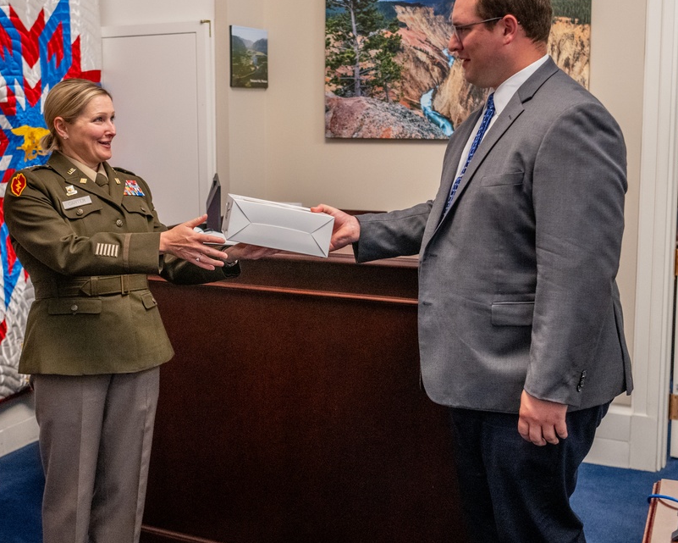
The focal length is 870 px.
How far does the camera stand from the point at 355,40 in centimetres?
408

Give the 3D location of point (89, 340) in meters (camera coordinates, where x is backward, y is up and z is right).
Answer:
(-2.13, -0.17, -0.62)

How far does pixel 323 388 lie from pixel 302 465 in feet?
0.84

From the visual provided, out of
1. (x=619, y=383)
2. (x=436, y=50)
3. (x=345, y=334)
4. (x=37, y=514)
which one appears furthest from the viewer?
(x=436, y=50)

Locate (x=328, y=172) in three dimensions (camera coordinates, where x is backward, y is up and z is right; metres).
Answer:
(-4.26, 0.48, -0.05)

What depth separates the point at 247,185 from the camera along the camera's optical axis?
423cm

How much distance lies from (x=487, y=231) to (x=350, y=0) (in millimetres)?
2621

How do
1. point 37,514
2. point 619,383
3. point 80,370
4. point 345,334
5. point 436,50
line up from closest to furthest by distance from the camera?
point 619,383 → point 80,370 → point 345,334 → point 37,514 → point 436,50

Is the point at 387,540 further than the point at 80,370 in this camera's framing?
Yes

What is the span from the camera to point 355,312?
8.12 ft

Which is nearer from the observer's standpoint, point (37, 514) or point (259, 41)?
point (37, 514)

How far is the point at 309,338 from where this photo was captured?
8.39 ft

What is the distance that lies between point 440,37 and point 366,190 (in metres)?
0.78

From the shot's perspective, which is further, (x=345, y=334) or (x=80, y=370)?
(x=345, y=334)

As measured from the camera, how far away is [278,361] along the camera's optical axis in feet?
8.55

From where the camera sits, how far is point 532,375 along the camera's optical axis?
166 centimetres

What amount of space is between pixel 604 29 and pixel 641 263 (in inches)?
37.9

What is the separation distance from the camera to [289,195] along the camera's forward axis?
14.2 ft

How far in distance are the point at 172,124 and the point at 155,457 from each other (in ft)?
5.71

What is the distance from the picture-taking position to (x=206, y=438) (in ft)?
9.00

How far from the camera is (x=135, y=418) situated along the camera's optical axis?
7.43ft

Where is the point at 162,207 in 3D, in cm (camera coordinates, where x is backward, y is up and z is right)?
(-406, 30, -83)

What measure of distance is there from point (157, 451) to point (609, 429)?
1955 millimetres
